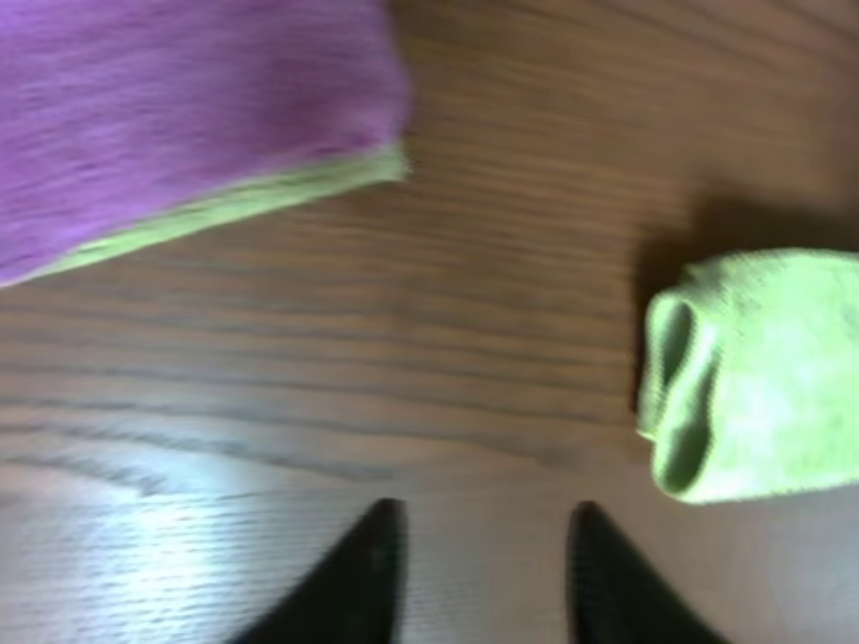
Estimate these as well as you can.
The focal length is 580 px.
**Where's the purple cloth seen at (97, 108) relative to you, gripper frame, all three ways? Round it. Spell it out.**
Left by nine centimetres / up by six centimetres / forward by eight centimetres.

